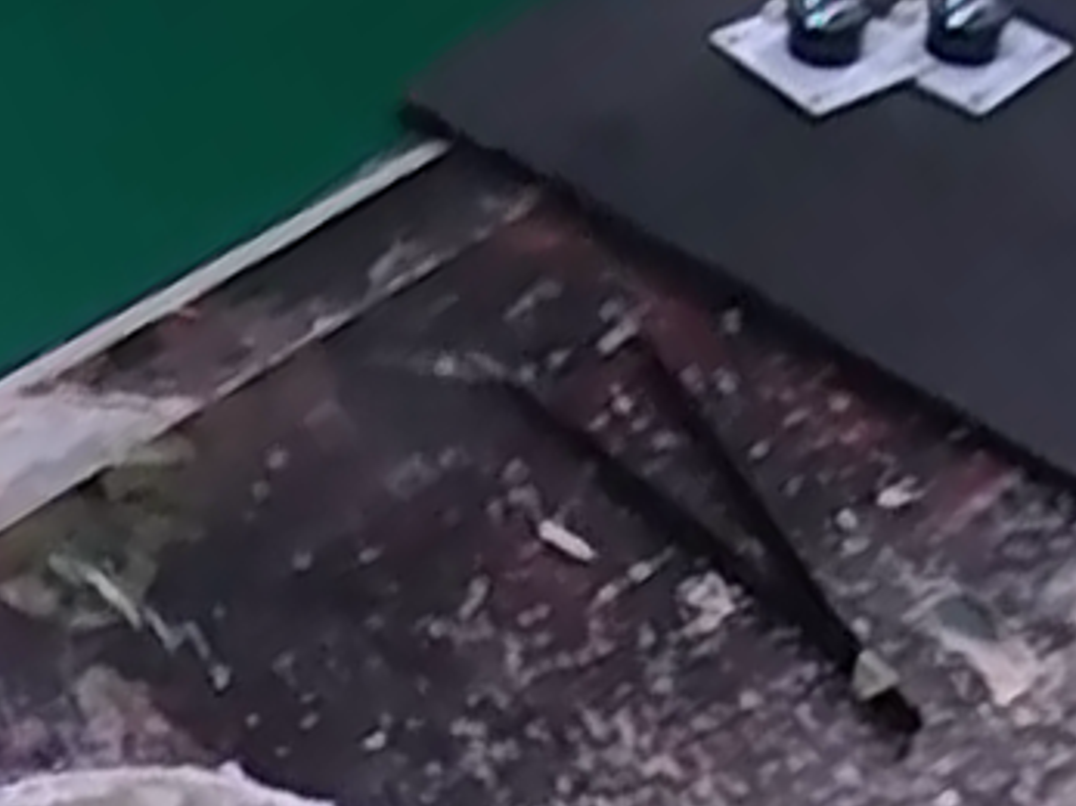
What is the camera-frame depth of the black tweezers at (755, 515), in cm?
44.9
